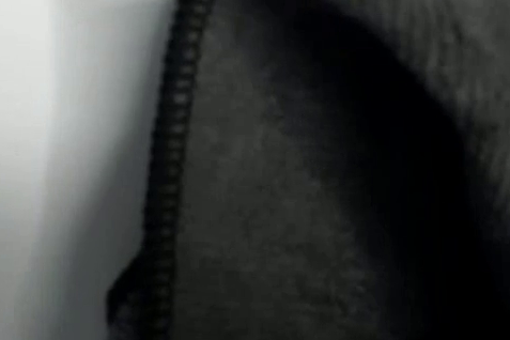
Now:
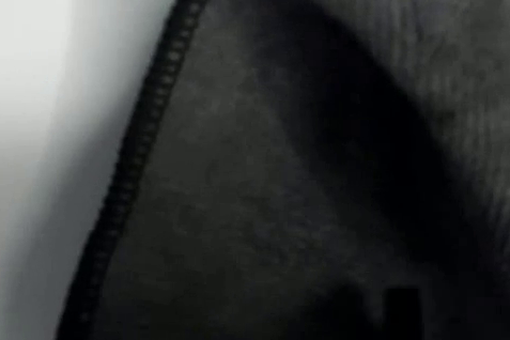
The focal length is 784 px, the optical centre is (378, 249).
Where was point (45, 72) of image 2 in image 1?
out of view
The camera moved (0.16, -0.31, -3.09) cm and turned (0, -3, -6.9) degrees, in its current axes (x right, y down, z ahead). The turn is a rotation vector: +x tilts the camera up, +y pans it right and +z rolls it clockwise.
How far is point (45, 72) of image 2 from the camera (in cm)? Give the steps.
In image 1: out of view, so can't triangulate
Depth by eye ≈ 17.5 cm
